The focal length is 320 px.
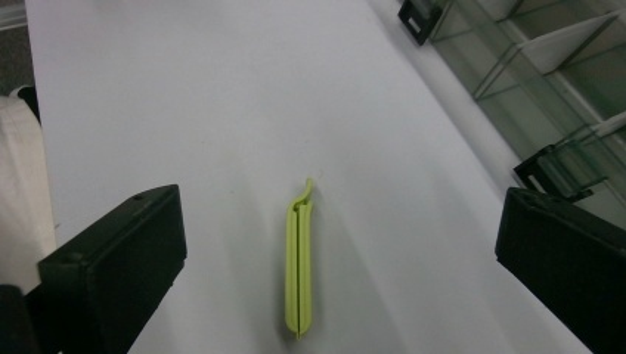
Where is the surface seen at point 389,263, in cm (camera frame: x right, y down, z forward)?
(3.5, 3.9, 14.6)

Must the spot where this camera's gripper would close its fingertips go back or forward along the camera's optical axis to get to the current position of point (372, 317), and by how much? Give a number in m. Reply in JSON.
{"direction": "forward", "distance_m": 0.024}

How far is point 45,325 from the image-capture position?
0.176 ft

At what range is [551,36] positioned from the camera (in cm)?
15.2

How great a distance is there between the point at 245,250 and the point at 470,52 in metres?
0.15

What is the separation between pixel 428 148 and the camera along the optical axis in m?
0.17

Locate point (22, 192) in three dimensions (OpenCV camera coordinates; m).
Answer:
(-0.137, 0.008, 0.150)

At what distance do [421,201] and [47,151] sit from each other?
188 millimetres

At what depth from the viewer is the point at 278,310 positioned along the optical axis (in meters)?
0.14

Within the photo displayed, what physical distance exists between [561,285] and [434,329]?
7.7 cm

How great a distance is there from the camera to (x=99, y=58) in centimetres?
18.5

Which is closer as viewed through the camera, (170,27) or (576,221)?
(576,221)

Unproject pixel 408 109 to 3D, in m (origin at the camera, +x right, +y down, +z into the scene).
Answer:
(0.054, -0.038, 0.181)

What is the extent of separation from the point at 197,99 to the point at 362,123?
0.09 meters

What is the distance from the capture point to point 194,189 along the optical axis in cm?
15.6

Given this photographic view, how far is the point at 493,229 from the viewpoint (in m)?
0.15

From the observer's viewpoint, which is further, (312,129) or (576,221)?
(312,129)

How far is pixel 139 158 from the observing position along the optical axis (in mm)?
161

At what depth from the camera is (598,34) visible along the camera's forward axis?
0.17 m

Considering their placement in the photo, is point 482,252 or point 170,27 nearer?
point 482,252

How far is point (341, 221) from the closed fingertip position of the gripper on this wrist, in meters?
0.04

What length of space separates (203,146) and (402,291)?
0.12 m

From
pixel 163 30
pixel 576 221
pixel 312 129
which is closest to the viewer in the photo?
pixel 576 221

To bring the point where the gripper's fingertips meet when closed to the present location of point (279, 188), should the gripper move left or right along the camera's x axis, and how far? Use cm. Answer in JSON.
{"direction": "left", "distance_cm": 2.5}

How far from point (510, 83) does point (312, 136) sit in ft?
0.33

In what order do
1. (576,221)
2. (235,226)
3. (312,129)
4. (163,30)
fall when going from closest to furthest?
1. (576,221)
2. (235,226)
3. (312,129)
4. (163,30)

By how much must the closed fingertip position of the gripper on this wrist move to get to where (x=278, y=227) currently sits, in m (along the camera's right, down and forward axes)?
(-0.025, 0.017, 0.038)
